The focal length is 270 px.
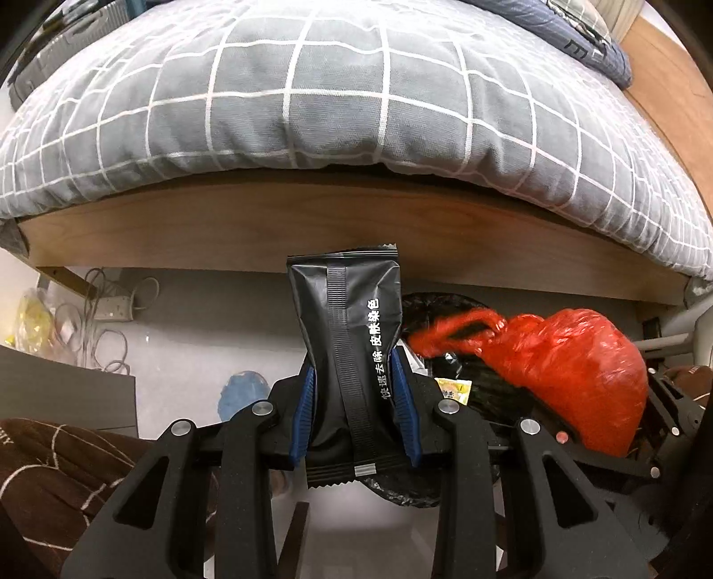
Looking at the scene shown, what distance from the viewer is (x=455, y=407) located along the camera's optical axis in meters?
0.08

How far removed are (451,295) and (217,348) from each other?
0.48 meters

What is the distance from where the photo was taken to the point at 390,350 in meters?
0.12

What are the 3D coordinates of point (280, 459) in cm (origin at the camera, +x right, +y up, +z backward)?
(-2.0, -4.6, -6.4)

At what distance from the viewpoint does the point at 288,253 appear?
288 millimetres

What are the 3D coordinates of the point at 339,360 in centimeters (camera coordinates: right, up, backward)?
(-0.6, -3.0, -11.8)

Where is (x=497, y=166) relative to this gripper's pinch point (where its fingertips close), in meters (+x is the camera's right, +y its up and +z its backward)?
(0.084, 0.108, -0.001)

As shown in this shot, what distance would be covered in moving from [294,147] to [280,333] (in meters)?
0.48

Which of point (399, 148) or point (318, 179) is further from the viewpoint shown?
point (318, 179)

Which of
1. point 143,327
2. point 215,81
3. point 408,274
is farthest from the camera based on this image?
point 143,327

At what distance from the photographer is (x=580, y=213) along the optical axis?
0.500 ft

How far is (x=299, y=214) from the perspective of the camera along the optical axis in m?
0.22

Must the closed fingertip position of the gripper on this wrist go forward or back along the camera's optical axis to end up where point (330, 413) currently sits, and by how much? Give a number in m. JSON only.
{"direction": "back", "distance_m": 0.023}

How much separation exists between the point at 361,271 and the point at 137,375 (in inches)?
26.29

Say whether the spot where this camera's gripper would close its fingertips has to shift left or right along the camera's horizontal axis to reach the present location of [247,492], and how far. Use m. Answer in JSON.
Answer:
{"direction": "left", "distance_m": 0.024}

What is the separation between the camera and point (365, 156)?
0.13m

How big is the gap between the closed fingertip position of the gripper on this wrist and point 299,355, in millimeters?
443

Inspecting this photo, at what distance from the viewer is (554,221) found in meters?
0.20

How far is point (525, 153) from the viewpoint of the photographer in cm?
12.5

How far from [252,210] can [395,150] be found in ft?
0.45

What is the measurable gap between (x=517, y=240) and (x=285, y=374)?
47.7 centimetres

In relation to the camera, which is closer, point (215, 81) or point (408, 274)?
point (215, 81)

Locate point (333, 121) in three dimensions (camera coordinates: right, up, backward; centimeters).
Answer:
(-1.0, 8.5, -11.7)

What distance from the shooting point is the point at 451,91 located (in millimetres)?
112

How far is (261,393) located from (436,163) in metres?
0.49

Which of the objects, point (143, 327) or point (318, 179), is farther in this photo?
point (143, 327)

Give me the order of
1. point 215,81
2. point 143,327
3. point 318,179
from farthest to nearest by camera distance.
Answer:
point 143,327 > point 318,179 > point 215,81
